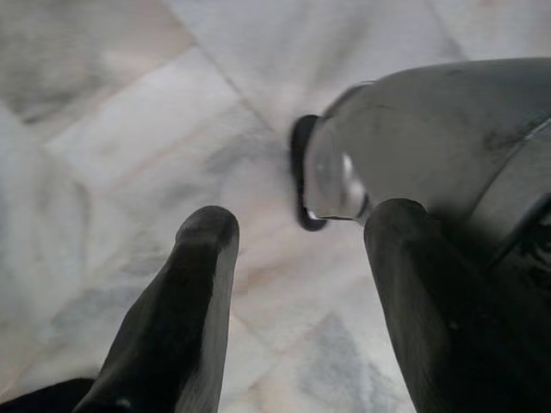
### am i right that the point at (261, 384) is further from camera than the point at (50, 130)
Yep.

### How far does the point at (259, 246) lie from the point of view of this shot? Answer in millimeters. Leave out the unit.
612

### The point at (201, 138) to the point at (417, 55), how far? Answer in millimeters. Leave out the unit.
381

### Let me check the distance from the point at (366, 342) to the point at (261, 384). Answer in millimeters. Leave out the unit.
217

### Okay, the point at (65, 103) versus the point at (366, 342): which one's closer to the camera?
point at (65, 103)

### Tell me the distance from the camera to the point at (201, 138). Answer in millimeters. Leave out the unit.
578

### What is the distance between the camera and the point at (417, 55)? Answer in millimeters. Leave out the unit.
561

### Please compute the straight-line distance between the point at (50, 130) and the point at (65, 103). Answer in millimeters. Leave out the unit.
53

